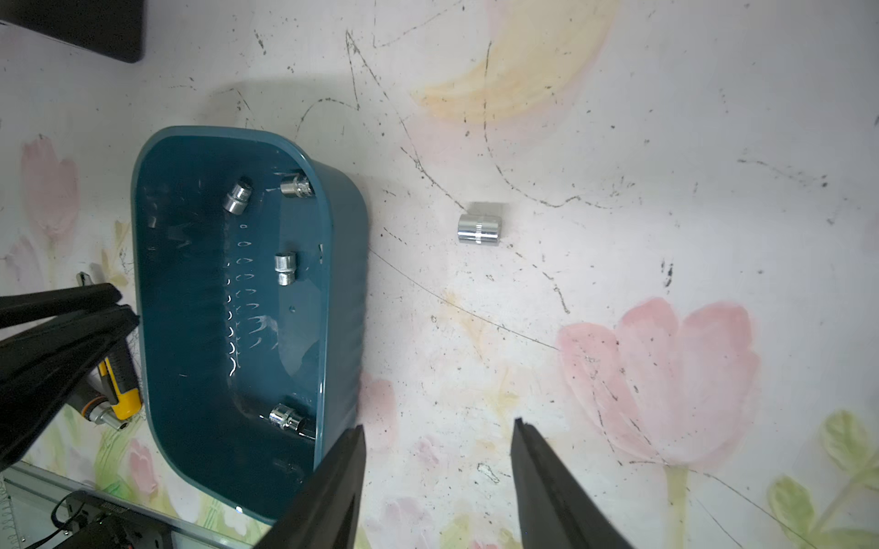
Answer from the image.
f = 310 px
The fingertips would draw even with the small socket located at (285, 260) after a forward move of 162 mm.
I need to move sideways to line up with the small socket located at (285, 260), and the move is 122 mm left.
